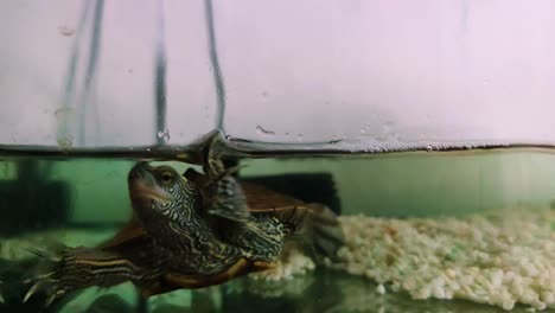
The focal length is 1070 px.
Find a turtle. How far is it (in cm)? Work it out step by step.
Position in the image: (190, 234)
Edge pixels: (33, 279), (330, 210)
Size in pixels = √((330 − 33)² + (279 − 210)²) = 305 px
Physical size ≈ 16.0 cm
Depth = focal length × physical size / size in pixels = 1070 × 16.0 / 305 = 56.1 cm
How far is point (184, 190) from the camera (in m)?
0.561
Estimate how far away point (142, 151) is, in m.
0.589
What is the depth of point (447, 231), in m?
0.617
